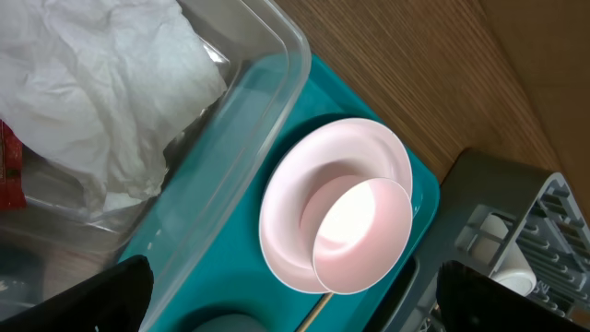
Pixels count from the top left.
Query: Forward gap along the approach axis between gripper tips and the red wrapper at column 15, row 148?
Result: Roughly 3.6 inches ahead of the tips.
Query: Which horizontal and vertical shift centers the end effector on the red wrapper at column 15, row 148?
Result: Shift 6.5 inches to the left and 0.2 inches up.
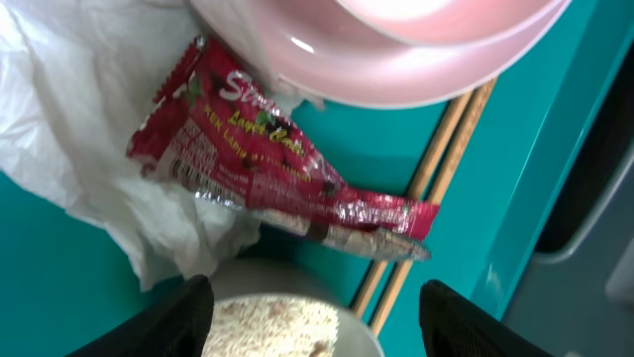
Query: Forward gap along the approach axis between gripper tips and the pink bowl at column 430, row 23?
Result: Roughly 3.3 inches ahead of the tips.
Query: Which horizontal and vertical shift centers the end effector on the pink bowl at column 430, row 23?
Result: Shift 1.9 inches to the right and 2.8 inches up.
